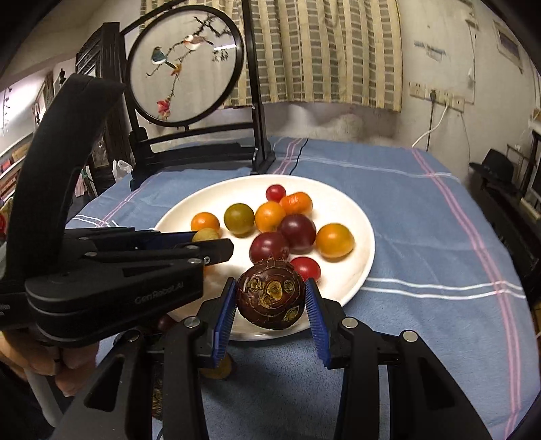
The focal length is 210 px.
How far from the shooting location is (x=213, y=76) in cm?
32.0

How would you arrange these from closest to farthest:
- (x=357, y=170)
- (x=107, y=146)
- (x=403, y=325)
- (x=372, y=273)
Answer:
(x=403, y=325) → (x=372, y=273) → (x=357, y=170) → (x=107, y=146)

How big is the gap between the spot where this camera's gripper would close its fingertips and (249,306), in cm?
2.7

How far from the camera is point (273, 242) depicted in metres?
0.189

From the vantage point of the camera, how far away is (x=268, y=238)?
0.629ft

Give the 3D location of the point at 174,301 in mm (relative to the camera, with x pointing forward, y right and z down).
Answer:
(74, -39, 29)

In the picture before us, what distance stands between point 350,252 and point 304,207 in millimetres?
78

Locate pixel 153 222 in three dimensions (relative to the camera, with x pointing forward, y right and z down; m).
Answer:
(0.313, -0.201, -0.012)

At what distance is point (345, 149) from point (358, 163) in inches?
3.66

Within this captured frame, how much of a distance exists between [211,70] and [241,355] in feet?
1.507

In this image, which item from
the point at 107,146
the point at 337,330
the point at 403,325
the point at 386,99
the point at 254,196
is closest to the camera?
the point at 337,330

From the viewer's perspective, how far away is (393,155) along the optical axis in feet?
1.470

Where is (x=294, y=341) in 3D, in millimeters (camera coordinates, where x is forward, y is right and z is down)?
(153, 18, 90)

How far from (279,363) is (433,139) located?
3.745ft

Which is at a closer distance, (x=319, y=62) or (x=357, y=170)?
(x=357, y=170)

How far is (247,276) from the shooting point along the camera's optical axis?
0.115 meters

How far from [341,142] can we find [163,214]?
49.1 cm

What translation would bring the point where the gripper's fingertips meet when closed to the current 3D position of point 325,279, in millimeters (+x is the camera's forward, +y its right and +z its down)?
(64, 51, 11)

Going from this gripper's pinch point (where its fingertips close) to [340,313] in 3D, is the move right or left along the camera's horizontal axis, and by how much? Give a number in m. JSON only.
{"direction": "right", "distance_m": 0.031}

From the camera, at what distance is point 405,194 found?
0.311m

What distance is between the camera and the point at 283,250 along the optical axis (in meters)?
0.190

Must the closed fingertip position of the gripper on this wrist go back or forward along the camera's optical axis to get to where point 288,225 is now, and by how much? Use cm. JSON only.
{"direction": "forward", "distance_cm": 8.1}

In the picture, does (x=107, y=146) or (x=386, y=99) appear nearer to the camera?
(x=386, y=99)

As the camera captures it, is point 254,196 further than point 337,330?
Yes

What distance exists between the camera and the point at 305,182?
11.77 inches

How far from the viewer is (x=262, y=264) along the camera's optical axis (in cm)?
12.0

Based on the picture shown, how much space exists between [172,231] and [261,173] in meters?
0.206
